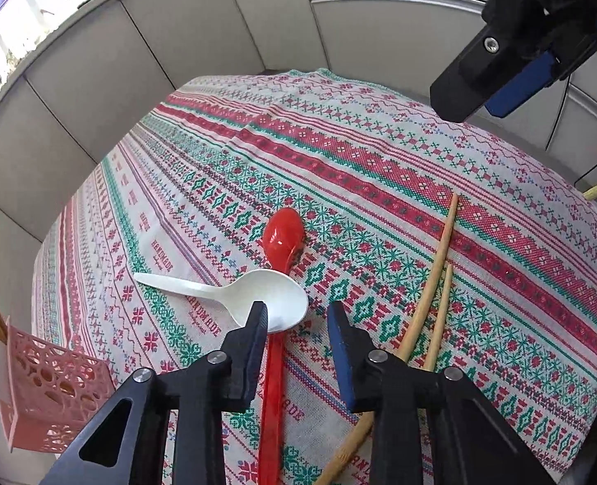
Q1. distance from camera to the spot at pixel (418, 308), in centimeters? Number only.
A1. 12.1

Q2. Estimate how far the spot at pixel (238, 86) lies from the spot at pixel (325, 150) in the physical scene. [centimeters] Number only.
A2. 25.5

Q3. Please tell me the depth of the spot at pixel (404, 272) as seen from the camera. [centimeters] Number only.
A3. 13.6

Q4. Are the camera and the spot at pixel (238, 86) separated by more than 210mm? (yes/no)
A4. Yes

